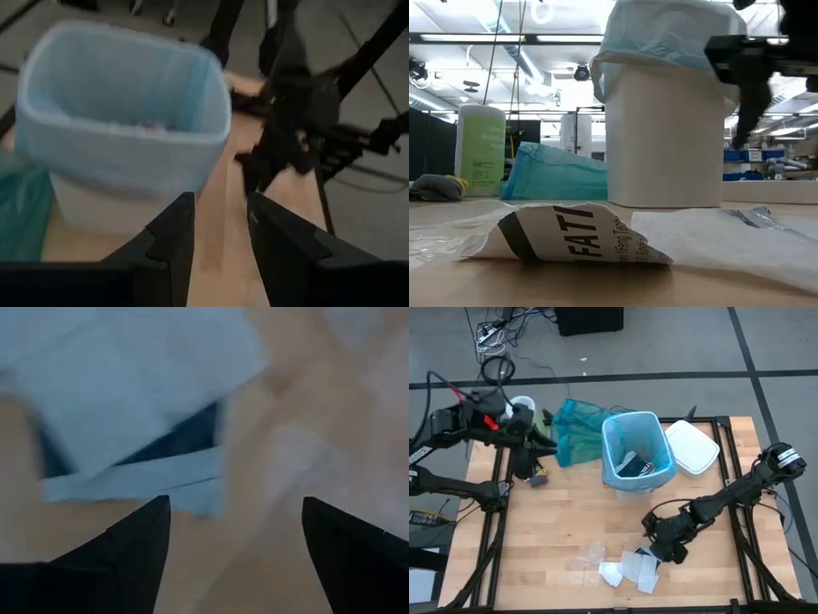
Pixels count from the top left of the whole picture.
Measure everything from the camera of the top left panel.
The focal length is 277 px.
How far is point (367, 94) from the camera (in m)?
2.815
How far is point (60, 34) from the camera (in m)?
0.334
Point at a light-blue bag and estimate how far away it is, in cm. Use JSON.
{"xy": [120, 77], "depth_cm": 40.2}
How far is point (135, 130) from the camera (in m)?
0.265
